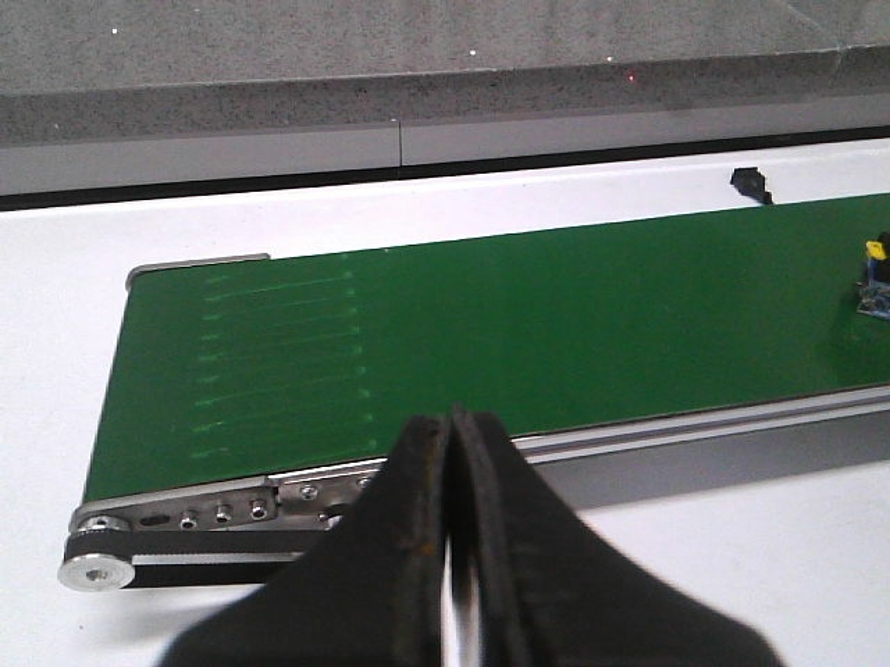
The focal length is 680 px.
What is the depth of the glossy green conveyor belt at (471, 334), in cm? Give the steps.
Physical span ≈ 40.6 cm
Endpoints: (109, 388), (856, 278)
Span in the image = √((856 - 109)² + (388 - 278)²) = 755 px
Distance from the camera = focal length × physical span / span in the image = 680 × 40.6 / 755 = 36.6 cm
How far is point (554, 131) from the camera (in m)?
0.595
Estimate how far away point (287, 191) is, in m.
0.577
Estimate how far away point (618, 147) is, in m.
0.621
